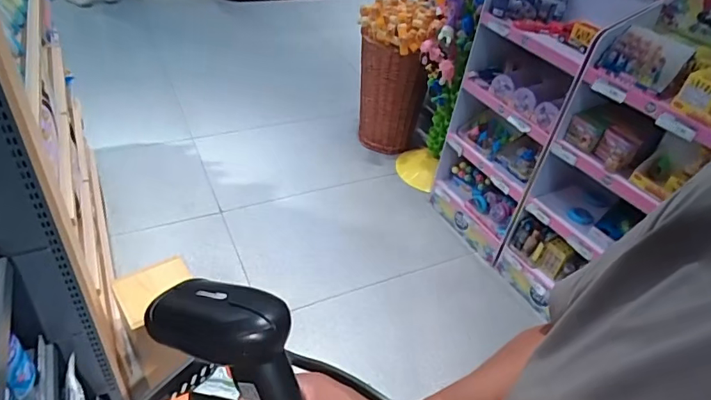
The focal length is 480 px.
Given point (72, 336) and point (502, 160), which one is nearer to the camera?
point (72, 336)

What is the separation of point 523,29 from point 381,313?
1.116 metres

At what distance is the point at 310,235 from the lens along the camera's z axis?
6.655 ft

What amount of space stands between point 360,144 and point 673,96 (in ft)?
5.034

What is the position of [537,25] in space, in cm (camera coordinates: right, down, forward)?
(59.3, -56.8, 157.9)

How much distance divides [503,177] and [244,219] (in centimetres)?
106.1

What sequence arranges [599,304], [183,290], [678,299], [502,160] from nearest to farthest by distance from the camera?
[678,299] → [599,304] → [183,290] → [502,160]

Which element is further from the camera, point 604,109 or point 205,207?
point 205,207

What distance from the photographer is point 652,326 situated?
0.258m

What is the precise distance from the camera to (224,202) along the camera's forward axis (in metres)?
2.060

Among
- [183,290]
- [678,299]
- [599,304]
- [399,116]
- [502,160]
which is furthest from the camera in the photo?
[399,116]

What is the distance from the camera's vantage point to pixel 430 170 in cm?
234.8

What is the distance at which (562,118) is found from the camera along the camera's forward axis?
4.784 feet

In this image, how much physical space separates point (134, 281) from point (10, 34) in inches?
25.82

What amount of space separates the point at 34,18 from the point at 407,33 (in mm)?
1335

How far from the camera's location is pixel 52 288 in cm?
102.7

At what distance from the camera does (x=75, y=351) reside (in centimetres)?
116.8

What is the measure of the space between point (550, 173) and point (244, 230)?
118.0 centimetres

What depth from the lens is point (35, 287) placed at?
996 millimetres

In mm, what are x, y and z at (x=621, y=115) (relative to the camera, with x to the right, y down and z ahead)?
(803, -255, 1463)

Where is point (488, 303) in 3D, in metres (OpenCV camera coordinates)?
(0.518, 0.401, 1.886)

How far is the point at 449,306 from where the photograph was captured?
1880 mm

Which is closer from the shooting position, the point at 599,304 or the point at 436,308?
the point at 599,304
